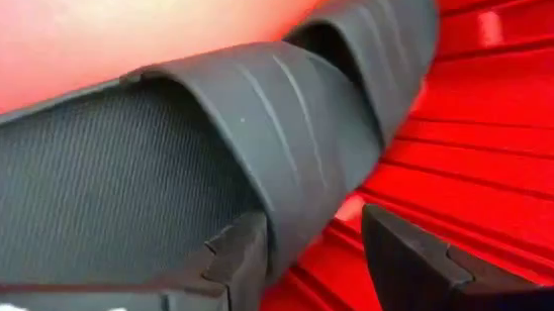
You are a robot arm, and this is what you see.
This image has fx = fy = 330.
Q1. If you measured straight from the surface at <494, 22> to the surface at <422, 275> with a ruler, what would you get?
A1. 200 millimeters.

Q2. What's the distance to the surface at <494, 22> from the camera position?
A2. 200 millimeters.

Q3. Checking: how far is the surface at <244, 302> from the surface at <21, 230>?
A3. 110 millimeters.

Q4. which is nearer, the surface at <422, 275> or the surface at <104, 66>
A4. The surface at <422, 275>.

